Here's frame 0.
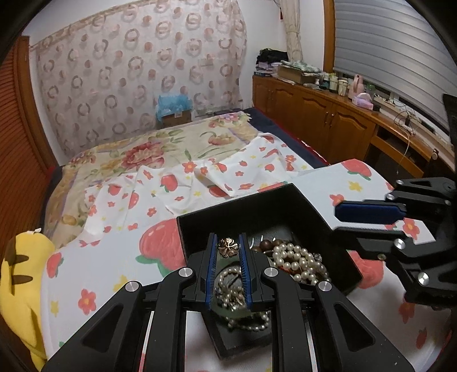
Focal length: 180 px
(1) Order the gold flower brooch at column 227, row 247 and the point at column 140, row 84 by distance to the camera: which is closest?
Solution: The gold flower brooch at column 227, row 247 is nearer the lens.
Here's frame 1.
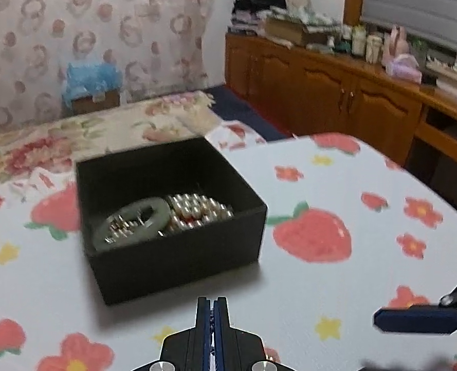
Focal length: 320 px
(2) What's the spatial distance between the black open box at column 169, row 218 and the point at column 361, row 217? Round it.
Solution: It comes to 0.20 m.
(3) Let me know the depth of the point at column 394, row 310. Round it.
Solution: Depth: 0.16 m.
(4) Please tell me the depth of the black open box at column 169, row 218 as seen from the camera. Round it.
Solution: Close to 0.25 m.
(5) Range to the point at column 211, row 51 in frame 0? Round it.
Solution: Depth: 1.39 m.
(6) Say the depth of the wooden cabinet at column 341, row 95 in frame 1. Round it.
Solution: Approximately 1.46 m.
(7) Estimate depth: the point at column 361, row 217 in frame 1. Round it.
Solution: It's 0.31 m away.
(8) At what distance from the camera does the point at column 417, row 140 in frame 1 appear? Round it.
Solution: It's about 1.19 m away.
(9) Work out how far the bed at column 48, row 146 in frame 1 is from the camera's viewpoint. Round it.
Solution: Around 1.03 m.
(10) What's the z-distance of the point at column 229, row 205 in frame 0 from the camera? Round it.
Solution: Roughly 0.17 m.
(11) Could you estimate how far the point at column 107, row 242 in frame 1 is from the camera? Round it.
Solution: Approximately 0.24 m.
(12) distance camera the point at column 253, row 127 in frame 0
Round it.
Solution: It's roughly 1.07 m from the lens.
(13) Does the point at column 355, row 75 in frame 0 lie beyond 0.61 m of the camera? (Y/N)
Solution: Y
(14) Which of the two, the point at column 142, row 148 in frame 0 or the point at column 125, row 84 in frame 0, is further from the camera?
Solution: The point at column 125, row 84 in frame 0 is further away.
